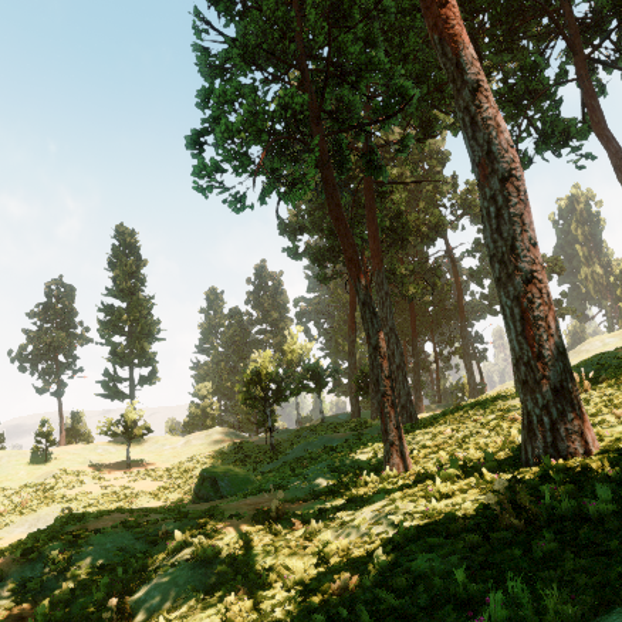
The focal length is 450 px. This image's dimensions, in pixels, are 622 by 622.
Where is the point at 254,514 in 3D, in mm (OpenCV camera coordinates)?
(-1499, 5458, 11745)

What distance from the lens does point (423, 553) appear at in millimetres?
6866

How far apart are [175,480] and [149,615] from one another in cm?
2136

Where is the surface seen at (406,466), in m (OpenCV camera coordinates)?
(2.68, 4.38, 12.45)

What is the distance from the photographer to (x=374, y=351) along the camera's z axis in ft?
44.0

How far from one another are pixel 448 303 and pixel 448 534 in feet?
226

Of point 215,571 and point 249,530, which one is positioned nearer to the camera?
point 215,571

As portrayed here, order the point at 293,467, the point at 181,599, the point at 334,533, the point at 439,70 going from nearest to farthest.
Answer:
the point at 181,599 < the point at 334,533 < the point at 293,467 < the point at 439,70

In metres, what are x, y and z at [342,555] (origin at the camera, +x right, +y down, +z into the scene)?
(0.62, 4.78, 8.51)

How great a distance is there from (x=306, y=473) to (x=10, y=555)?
8776 millimetres

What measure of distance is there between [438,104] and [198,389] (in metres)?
47.9

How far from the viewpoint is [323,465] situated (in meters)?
15.0

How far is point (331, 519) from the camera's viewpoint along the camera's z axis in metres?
10.7

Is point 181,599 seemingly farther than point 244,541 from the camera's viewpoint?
No

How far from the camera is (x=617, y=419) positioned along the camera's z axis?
11.4 metres

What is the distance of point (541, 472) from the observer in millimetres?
8418

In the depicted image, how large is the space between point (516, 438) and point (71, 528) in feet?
43.7

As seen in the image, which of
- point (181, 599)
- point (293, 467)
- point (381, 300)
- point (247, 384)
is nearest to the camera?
point (181, 599)

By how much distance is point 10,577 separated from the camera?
1079cm

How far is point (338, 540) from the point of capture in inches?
373

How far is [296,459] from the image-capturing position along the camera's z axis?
24192mm

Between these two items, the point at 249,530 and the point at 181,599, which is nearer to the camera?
the point at 181,599

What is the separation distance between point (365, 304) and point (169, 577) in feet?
28.7
